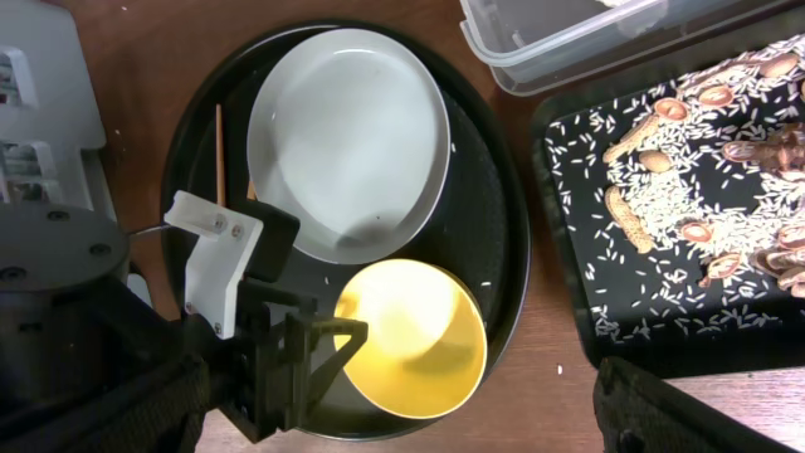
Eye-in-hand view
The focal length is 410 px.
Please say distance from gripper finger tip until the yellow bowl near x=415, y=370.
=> 26.1 centimeters
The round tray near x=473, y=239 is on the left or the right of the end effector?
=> right
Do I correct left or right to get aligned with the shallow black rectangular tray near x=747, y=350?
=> right
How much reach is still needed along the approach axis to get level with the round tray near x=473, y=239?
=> 21.2 centimeters
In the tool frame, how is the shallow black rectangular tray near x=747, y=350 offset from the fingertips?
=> right 21.2 centimeters, down 10.0 centimeters, forward 12.3 centimeters
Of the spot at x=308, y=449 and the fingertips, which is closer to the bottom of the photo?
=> the spot at x=308, y=449
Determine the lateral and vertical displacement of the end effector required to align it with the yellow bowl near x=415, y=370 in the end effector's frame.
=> right 1.3 centimeters, down 18.0 centimeters
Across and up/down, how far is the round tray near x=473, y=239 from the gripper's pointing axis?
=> right 5.6 centimeters, down 7.0 centimeters
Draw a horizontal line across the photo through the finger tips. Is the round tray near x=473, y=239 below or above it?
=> above
